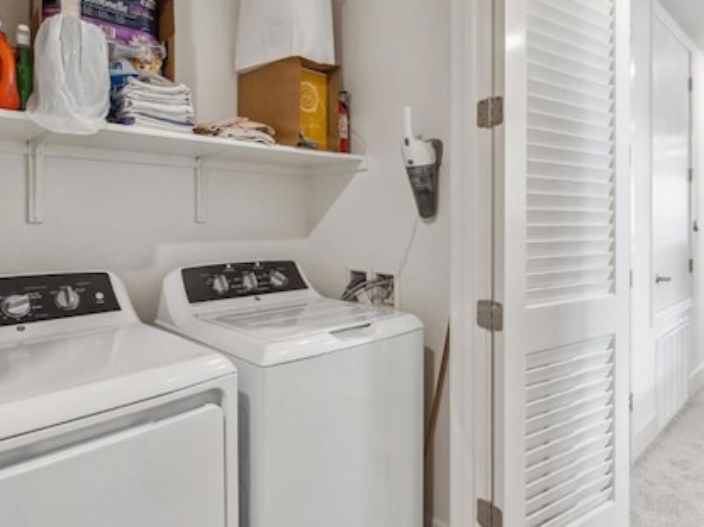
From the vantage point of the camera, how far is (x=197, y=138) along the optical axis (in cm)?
153

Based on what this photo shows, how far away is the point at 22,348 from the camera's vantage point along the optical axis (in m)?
1.18

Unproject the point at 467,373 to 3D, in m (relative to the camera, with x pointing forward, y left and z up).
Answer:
(1.59, -0.35, -0.34)

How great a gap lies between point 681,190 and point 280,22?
292 cm

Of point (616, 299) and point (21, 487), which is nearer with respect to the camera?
point (21, 487)

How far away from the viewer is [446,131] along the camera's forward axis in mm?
1755

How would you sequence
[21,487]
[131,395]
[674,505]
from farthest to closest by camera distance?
[674,505], [131,395], [21,487]

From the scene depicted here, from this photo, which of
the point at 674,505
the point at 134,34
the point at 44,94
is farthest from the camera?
the point at 674,505

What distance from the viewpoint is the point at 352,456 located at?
4.81ft

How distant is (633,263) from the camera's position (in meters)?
2.64

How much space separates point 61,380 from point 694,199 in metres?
4.03

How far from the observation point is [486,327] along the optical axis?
154cm

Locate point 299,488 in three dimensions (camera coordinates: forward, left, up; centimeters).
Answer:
(135, 15, -60)

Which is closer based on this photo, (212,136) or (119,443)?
(119,443)

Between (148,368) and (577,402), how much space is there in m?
1.45

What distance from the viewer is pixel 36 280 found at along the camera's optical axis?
1.35 meters

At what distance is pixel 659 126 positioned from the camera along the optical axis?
2.98 metres

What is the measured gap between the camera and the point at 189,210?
191 centimetres

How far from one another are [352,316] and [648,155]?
2.16 meters

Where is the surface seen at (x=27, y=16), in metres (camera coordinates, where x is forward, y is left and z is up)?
(1.47, 1.07, 0.81)

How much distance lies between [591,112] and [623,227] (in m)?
0.47

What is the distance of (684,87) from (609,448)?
275cm
